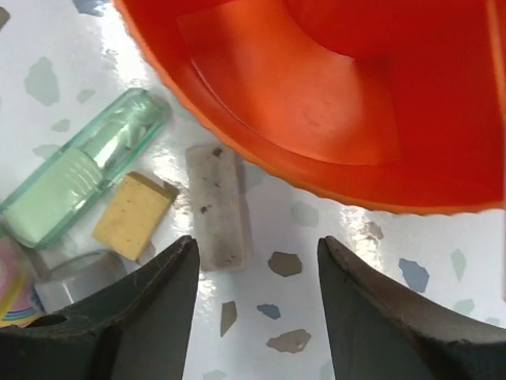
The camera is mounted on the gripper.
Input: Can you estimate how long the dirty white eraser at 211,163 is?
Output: 5.4 centimeters
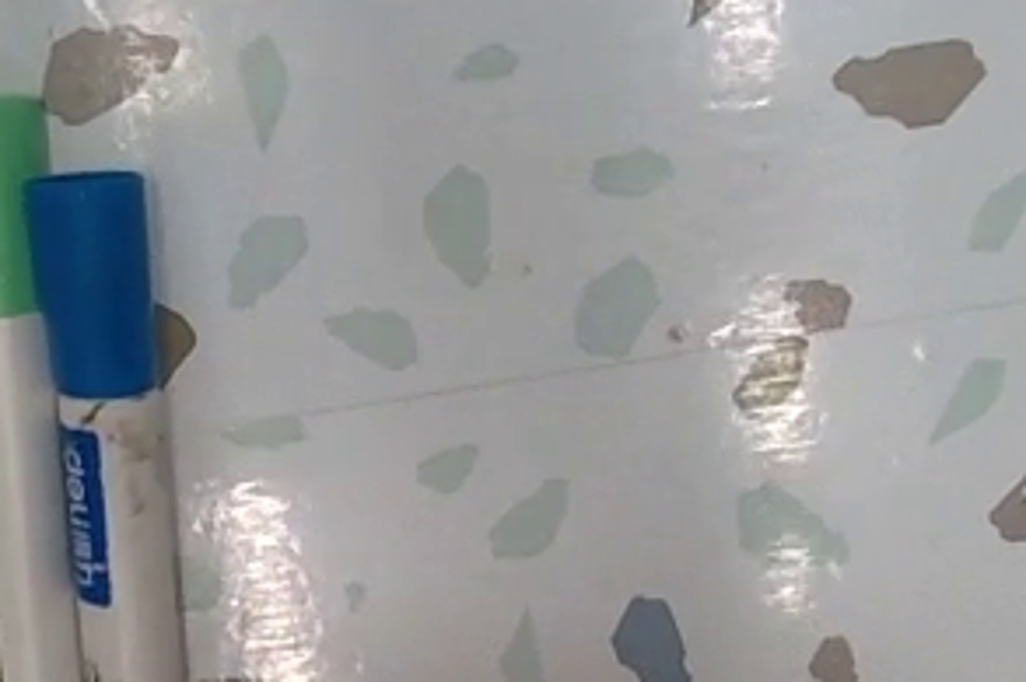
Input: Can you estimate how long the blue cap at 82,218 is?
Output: 3.1 centimeters
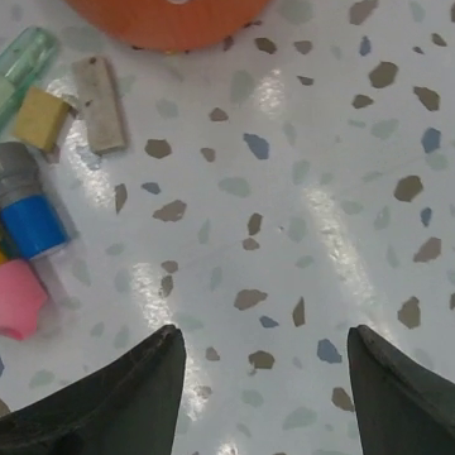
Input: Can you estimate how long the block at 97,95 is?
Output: 5.7 centimeters
